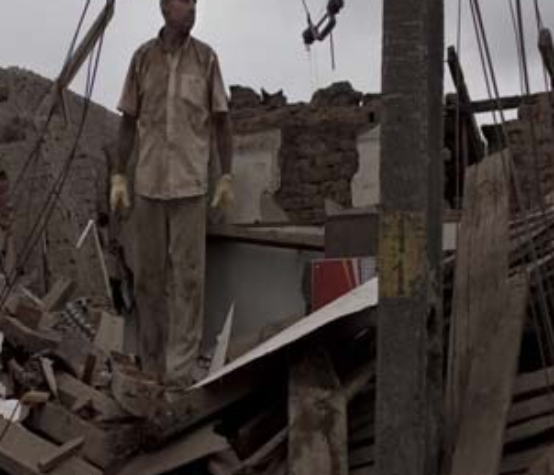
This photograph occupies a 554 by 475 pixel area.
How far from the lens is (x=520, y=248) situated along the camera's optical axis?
4.35 meters

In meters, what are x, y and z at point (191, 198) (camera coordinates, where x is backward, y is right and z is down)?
(-5.35, -0.50, -0.22)

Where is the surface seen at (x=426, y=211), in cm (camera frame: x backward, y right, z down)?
(-291, 46, -8)

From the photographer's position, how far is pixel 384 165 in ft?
9.66

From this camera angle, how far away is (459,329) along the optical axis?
3.60m

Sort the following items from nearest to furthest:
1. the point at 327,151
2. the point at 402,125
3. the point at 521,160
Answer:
the point at 402,125
the point at 521,160
the point at 327,151

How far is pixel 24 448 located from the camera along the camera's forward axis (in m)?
3.58

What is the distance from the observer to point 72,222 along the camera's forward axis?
8848 mm

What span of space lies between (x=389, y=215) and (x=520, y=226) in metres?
2.00

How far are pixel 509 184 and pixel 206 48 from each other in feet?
7.35

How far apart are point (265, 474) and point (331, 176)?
8150mm

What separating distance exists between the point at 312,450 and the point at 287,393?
0.40m

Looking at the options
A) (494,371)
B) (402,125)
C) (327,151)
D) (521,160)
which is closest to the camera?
(402,125)

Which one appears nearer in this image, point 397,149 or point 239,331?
point 397,149

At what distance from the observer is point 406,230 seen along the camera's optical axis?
9.50 ft

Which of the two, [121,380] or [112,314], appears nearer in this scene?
[121,380]

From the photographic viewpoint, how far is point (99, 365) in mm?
4851

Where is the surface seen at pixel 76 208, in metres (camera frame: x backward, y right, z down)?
(-9.58, -2.14, -0.31)

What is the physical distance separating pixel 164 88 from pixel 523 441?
2985 mm

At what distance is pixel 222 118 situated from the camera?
550 cm

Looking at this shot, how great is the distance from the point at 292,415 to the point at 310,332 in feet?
1.05

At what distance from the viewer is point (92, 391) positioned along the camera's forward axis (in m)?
4.30

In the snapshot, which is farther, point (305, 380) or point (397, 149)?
point (305, 380)
